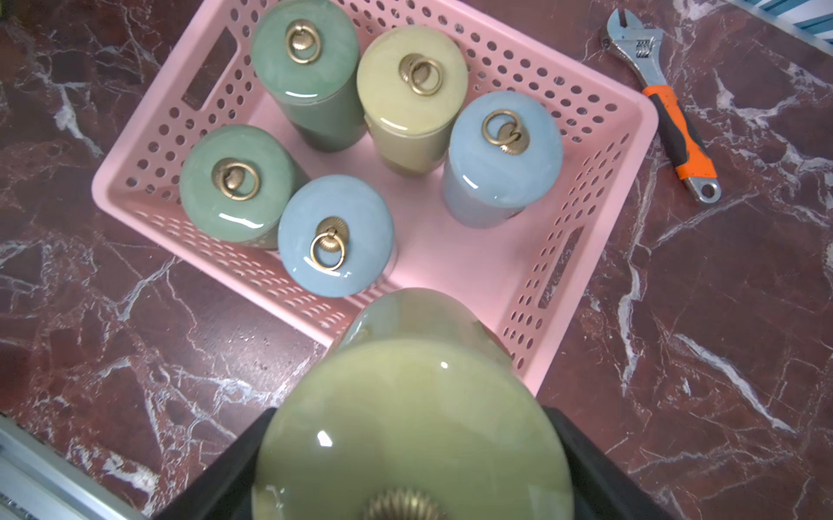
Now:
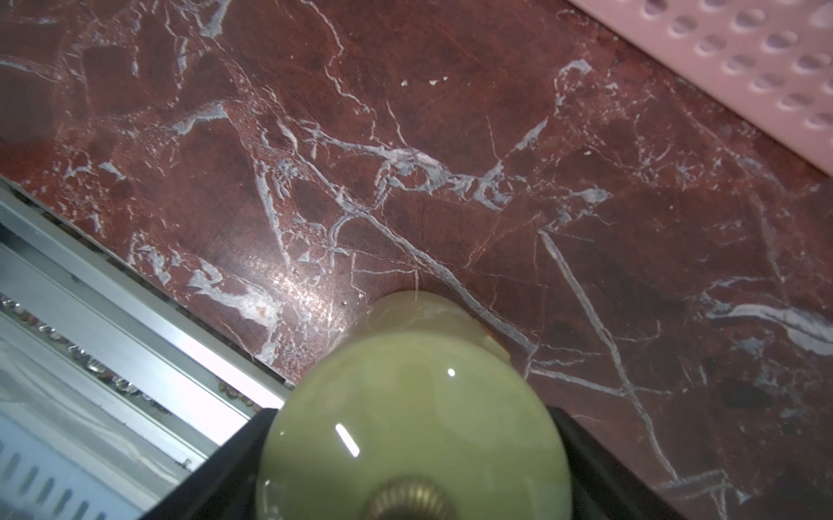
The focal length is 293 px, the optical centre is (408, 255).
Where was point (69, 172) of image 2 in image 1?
[36, 403]
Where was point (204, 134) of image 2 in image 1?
[116, 376]
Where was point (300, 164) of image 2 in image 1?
[171, 391]
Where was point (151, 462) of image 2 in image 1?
out of view
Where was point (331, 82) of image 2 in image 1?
[190, 342]
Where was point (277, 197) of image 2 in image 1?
[157, 411]
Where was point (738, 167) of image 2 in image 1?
hidden
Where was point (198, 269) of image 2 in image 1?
[108, 458]
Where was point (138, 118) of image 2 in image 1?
[78, 369]
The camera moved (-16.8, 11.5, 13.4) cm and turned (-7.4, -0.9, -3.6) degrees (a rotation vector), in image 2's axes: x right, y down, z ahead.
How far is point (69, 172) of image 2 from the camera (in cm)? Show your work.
Match in image 1: (36, 403)
Lens distortion: small, but non-square pixels can throw off triangulation
Depth ≈ 16.2 cm
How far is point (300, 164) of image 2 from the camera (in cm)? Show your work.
Match in image 1: (171, 391)
Lens distortion: small, but non-square pixels can throw off triangulation
Depth ≈ 15.9 cm
